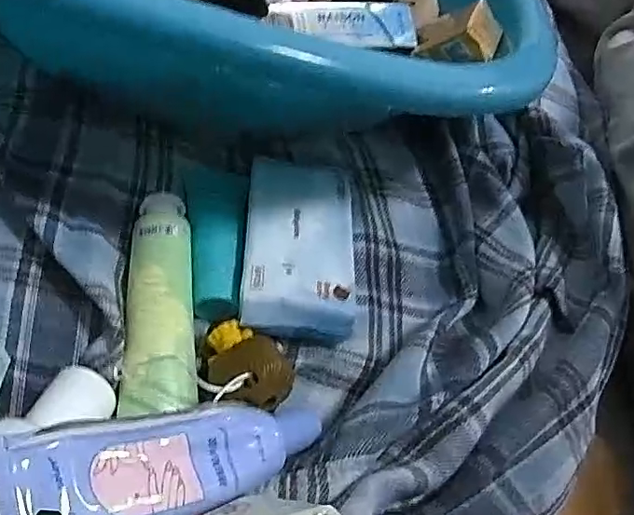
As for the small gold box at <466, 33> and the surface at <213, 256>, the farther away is the small gold box at <466, 33>.
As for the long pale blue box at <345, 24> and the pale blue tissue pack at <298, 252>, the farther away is the long pale blue box.
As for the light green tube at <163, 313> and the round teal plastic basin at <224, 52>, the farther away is the light green tube.
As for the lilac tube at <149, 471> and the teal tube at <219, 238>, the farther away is the teal tube.
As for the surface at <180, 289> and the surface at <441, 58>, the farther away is the surface at <441, 58>.
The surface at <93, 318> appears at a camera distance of nineteen centimetres.
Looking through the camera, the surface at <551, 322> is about twenty-three centimetres away.
